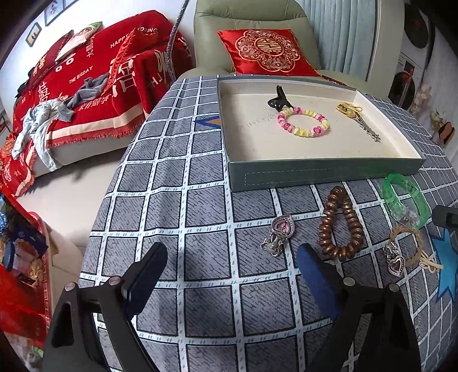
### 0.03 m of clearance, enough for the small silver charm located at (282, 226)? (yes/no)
yes

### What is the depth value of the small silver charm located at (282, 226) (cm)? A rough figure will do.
about 13 cm

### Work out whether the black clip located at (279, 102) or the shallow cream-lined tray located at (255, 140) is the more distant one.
the black clip

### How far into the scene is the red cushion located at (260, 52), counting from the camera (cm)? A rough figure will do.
about 59 cm

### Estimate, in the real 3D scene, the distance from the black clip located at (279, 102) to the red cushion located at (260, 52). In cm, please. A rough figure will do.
about 64 cm

